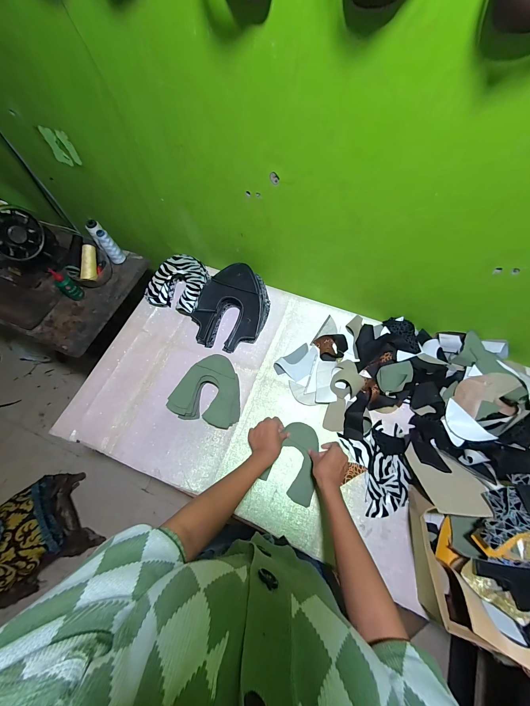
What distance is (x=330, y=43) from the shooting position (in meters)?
0.340

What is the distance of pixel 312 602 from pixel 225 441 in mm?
425

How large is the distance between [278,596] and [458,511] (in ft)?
1.372

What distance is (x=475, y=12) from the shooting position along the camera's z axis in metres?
0.278

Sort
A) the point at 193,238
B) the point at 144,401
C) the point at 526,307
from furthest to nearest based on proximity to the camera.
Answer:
the point at 193,238 > the point at 144,401 > the point at 526,307

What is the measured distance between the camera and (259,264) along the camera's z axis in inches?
30.08

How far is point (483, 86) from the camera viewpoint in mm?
320

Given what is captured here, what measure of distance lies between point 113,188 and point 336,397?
845 millimetres

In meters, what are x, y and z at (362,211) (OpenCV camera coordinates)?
(0.191, -0.278, 0.523)

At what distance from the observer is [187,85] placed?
45.3 cm

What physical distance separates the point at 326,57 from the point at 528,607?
890 mm

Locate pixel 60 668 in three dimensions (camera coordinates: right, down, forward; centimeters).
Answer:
(-11.8, 18.2, 15.4)

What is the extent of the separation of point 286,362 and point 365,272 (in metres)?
0.299

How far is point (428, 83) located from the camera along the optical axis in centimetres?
33.9

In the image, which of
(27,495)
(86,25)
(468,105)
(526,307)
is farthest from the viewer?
(27,495)

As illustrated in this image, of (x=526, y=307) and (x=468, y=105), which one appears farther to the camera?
(x=526, y=307)

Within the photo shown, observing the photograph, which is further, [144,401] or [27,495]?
[27,495]

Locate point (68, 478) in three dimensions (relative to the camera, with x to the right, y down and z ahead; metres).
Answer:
(-0.899, 0.573, 1.220)

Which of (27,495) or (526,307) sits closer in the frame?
(526,307)

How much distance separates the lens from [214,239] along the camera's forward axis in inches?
29.96

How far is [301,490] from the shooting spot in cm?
60.7

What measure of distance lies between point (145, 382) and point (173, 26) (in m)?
0.682

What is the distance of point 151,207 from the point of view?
2.445 feet
